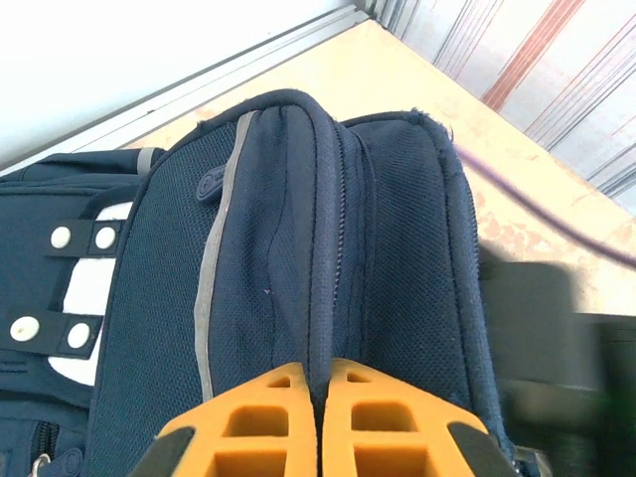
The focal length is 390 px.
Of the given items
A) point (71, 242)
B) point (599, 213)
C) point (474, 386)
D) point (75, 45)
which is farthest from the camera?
point (599, 213)

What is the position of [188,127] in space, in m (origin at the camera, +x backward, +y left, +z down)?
(-0.445, 0.145, -0.125)

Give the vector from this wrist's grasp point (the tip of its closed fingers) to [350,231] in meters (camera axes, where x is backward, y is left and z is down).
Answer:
(-0.011, -0.009, -0.036)

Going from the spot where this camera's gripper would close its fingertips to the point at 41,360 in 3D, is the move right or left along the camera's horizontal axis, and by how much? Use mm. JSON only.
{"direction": "left", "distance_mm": 168}

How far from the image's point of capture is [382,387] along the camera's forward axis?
75mm

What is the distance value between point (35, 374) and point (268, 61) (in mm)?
444

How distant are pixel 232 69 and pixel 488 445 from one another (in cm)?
52.6

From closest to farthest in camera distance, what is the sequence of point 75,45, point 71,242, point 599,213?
1. point 71,242
2. point 75,45
3. point 599,213

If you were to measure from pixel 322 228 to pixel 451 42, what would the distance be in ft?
2.14

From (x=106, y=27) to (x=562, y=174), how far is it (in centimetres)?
58.9

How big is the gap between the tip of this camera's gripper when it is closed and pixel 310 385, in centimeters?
1.8

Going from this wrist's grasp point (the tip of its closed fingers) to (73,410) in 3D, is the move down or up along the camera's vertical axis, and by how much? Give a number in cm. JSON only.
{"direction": "down", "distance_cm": 7.0}

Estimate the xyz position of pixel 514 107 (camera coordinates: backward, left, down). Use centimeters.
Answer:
(-61.1, -31.9, -20.4)

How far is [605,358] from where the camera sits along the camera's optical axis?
0.15 metres

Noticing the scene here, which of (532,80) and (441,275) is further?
(532,80)

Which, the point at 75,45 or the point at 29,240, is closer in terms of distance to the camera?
the point at 29,240

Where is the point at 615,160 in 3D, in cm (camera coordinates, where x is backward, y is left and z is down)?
(-55.4, -43.7, -10.9)

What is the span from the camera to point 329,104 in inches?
19.89

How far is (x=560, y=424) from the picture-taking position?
0.364 feet

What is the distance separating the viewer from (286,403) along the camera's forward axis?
0.07 metres

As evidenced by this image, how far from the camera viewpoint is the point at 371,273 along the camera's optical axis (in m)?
0.11

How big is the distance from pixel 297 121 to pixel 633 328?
157 millimetres

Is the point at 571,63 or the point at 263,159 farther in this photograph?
the point at 571,63

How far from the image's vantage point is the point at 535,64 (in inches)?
21.83

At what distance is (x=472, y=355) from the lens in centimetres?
8.3

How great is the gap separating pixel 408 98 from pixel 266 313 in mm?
499

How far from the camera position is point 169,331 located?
0.458 ft
